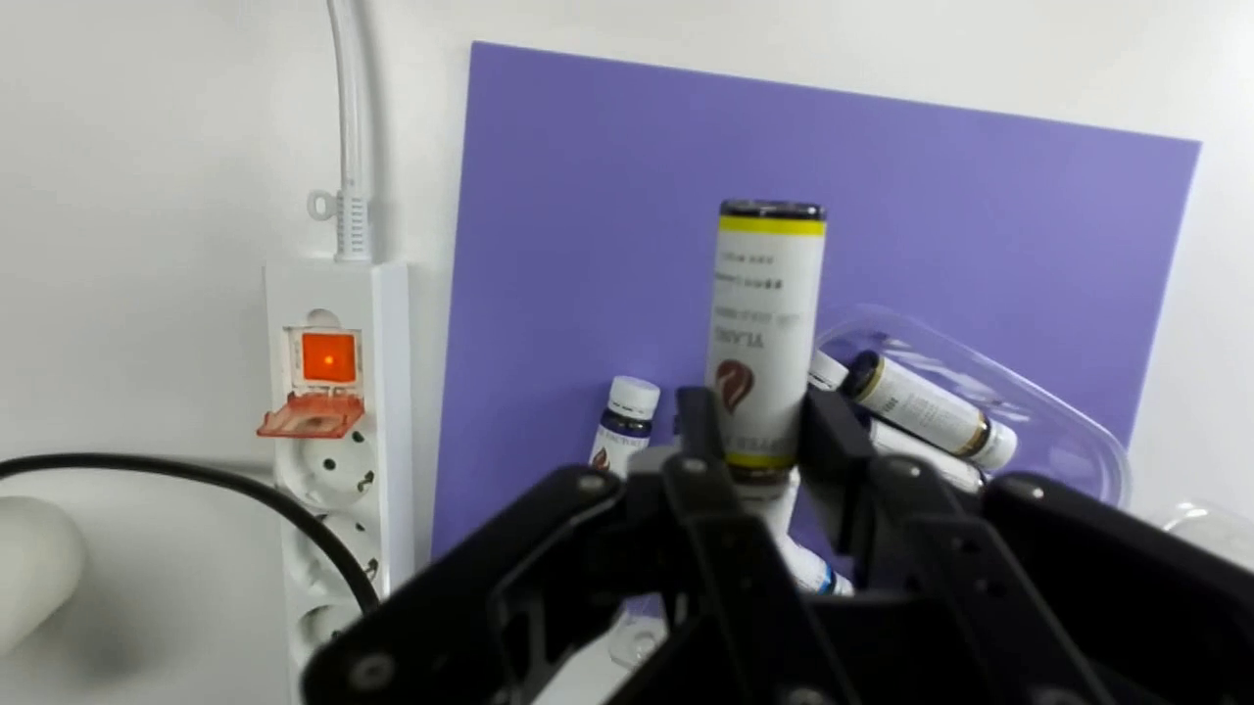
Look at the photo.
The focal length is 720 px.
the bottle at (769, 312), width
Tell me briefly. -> The span of the bottle at (769, 312) from edge to edge is 2.3 cm.
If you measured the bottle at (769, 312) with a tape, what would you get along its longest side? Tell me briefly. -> The estimated length of the bottle at (769, 312) is 6.3 cm.
